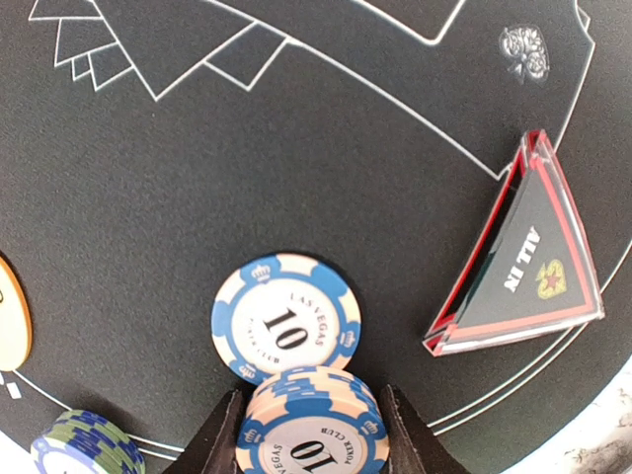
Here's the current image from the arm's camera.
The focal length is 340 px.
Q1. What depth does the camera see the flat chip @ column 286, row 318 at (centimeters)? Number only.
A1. 8.7

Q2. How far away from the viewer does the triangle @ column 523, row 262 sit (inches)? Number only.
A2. 3.2

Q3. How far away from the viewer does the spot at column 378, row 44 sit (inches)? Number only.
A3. 3.2

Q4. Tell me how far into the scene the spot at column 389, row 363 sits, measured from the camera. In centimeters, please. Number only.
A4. 9.3

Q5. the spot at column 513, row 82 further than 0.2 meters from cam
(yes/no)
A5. No.

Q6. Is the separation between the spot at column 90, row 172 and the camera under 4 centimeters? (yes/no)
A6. No.

